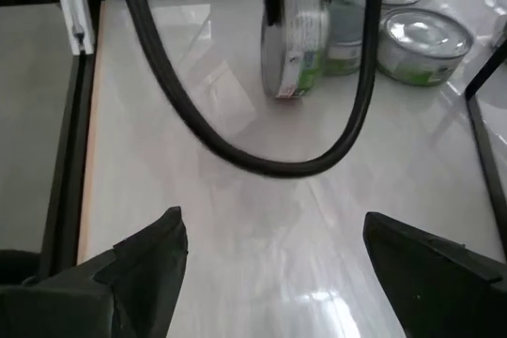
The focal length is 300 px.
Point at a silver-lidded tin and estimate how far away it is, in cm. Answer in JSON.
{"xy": [425, 43], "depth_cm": 28.2}
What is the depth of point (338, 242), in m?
0.203
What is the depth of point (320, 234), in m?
0.206
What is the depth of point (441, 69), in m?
0.281
